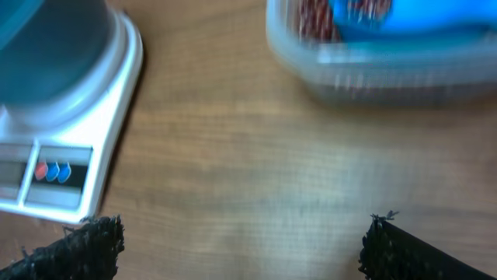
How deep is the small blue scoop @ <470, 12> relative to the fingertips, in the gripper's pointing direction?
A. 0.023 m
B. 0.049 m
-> B.
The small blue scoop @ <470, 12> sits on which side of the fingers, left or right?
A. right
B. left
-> A.
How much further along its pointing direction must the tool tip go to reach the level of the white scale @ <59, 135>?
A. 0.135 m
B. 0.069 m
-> A.
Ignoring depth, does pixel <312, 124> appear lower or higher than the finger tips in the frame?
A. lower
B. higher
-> B.
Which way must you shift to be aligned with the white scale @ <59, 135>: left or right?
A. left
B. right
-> A.
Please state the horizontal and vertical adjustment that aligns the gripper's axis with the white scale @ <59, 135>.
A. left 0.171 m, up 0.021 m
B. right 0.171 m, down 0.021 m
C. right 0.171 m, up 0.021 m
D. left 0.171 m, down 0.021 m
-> D.
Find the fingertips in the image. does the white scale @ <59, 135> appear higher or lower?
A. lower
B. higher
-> B.
